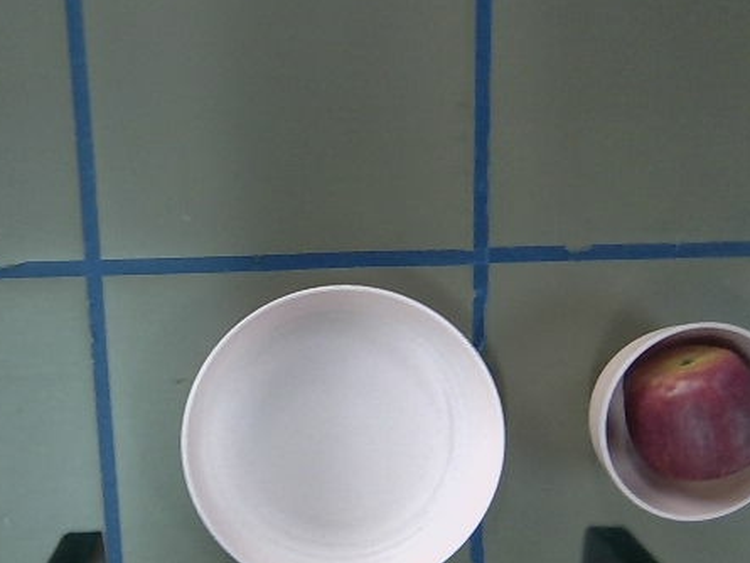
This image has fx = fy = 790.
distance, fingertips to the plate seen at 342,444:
0.347 meters
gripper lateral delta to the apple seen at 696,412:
Right 0.217 meters
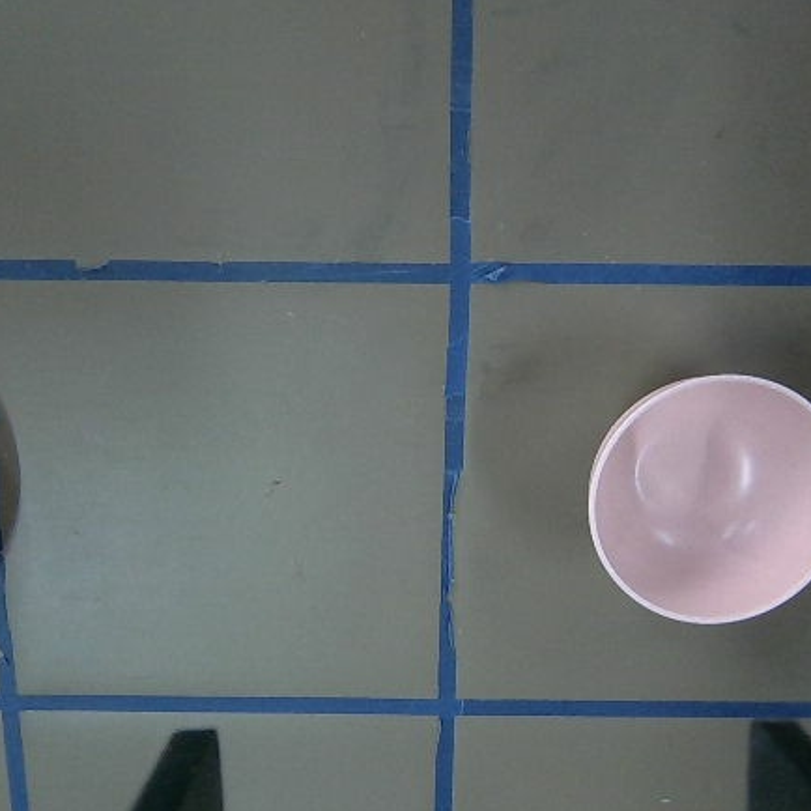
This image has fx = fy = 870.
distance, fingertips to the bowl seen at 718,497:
0.324 meters
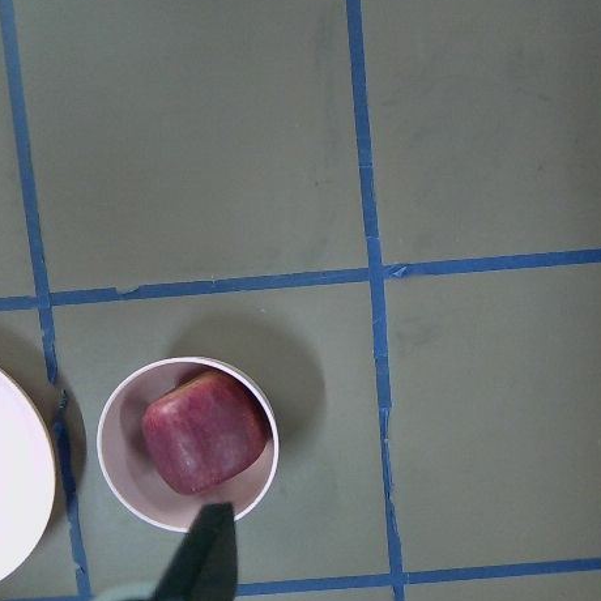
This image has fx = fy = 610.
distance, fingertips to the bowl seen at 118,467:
0.311 meters
